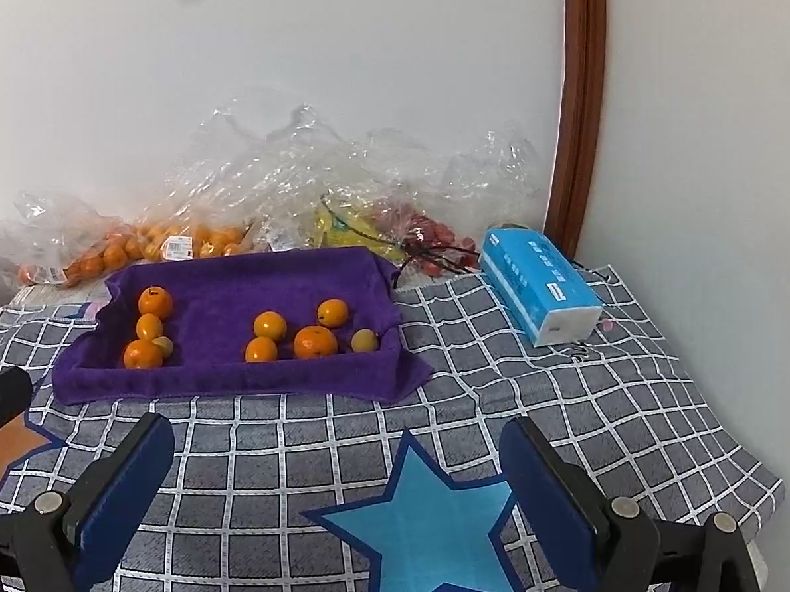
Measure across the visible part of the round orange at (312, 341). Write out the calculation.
Actual size ≈ 4.1 cm
Edge pixels: (293, 344), (335, 339)
Size in pixels = √((335 - 293)² + (344 - 339)²) = 42 px
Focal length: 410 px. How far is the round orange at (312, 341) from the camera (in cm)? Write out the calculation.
Depth = focal length · actual size / size in pixels = 410 · 4.1 / 42 = 40.0 cm
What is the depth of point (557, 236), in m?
0.69
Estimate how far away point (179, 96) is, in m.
0.53
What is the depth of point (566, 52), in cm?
51.9
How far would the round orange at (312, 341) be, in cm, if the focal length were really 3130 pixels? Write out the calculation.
Depth = focal length · actual size / size in pixels = 3130 · 4.1 / 42 = 305.5 cm
